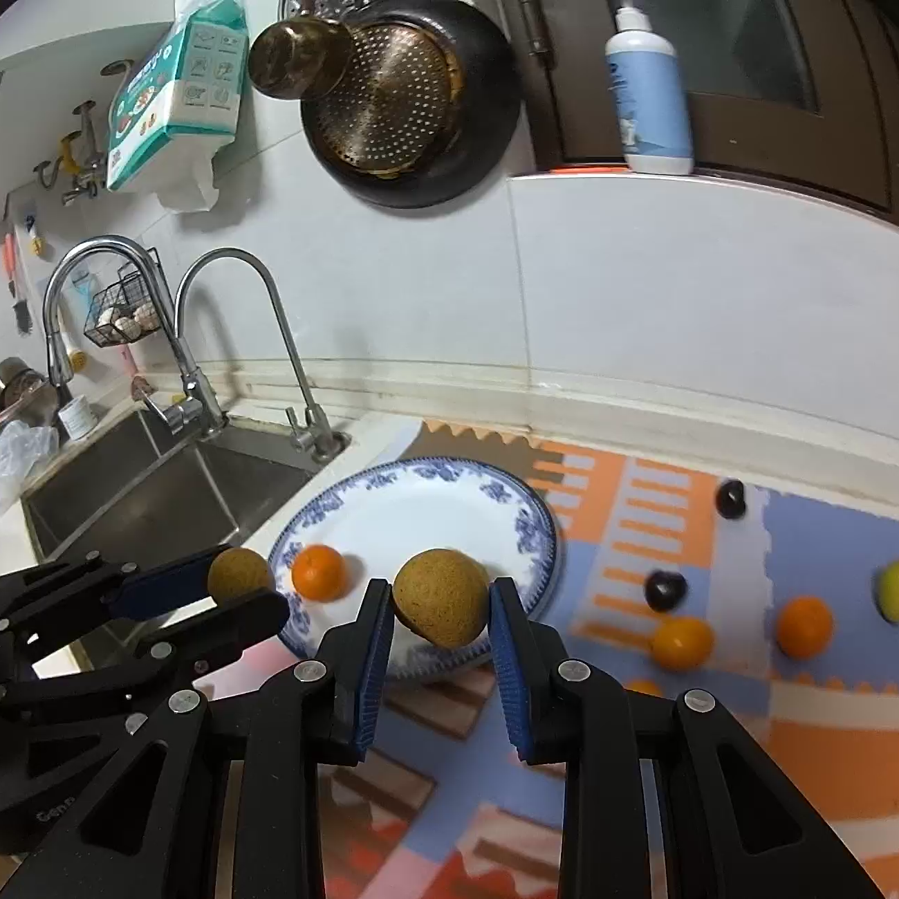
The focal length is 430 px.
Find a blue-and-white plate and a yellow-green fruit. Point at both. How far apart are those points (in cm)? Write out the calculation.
Blue-and-white plate: pixel (397, 510), depth ≈ 35.2 cm
Yellow-green fruit: pixel (439, 591), depth ≈ 10.7 cm
Difference across the image ≈ 3.5 cm
Depth difference = 35.2 − 10.7 = 24.5 cm
Distance = √(difference across the image² + depth difference²) = √(3.5² + 24.5²) = 24.7 cm
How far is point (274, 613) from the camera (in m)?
0.137
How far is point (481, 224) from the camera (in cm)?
32.7
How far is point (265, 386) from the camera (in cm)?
61.3
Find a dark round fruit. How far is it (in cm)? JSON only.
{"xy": [666, 588], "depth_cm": 22.5}
